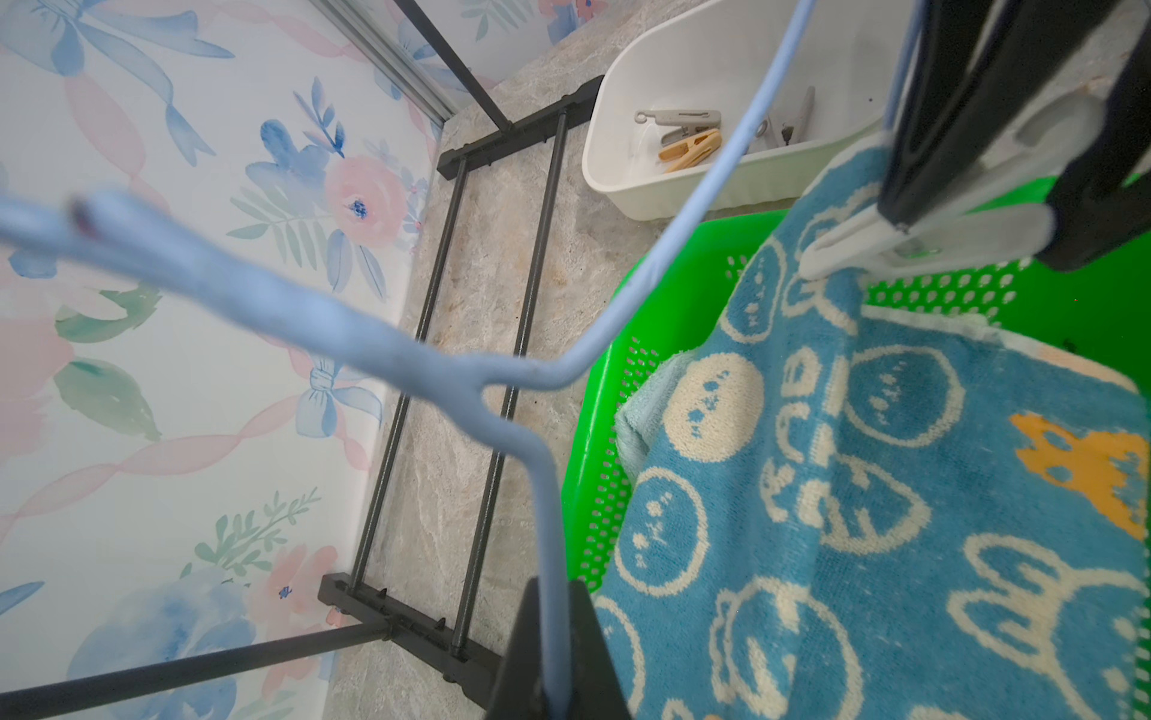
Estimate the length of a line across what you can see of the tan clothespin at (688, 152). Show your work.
Actual span: about 5.2 cm
Endpoints: (668, 161), (721, 139)
Apparent span = sqrt((721 - 668)^2 + (161 - 139)^2) = 57 px
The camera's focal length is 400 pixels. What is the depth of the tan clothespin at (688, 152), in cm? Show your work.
Distance from the camera = focal length * actual span / apparent span = 400 * 5.2 / 57 = 36.5 cm
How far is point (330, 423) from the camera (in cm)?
53.8
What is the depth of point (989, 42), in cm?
7.8
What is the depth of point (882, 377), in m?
0.184
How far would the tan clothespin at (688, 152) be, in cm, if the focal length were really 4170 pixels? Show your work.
Distance from the camera = focal length * actual span / apparent span = 4170 * 5.2 / 57 = 380.4 cm
